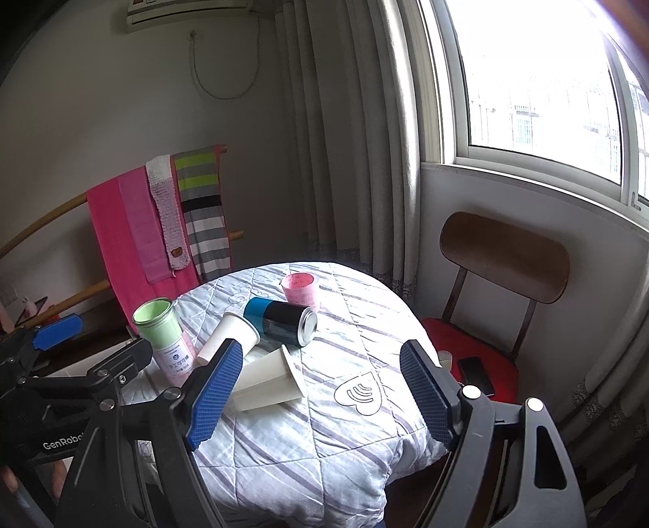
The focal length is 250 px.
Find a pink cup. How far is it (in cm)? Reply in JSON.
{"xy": [300, 288], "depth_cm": 41.9}
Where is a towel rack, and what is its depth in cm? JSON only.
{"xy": [104, 284], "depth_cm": 89.1}
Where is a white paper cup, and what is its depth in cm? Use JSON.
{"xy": [271, 380], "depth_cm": 26.4}
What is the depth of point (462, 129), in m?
0.706
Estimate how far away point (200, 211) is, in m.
1.077
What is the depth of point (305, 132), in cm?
114.5
